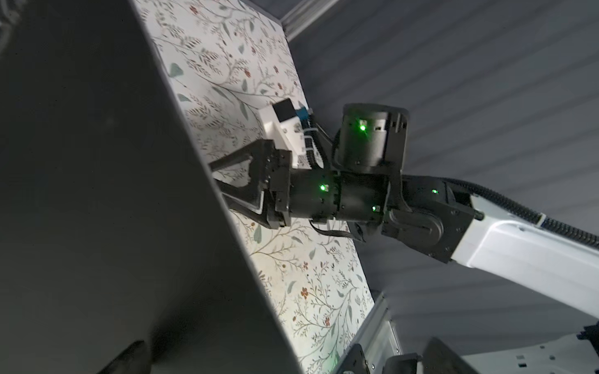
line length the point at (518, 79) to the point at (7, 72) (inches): 28.2
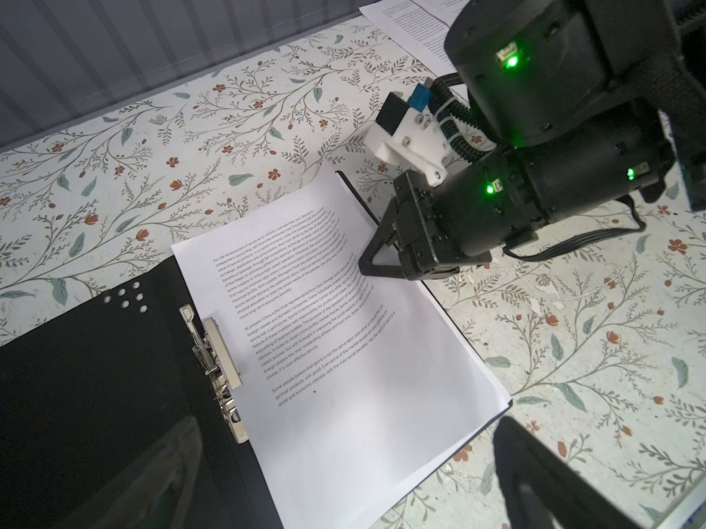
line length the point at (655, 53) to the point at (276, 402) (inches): 12.1
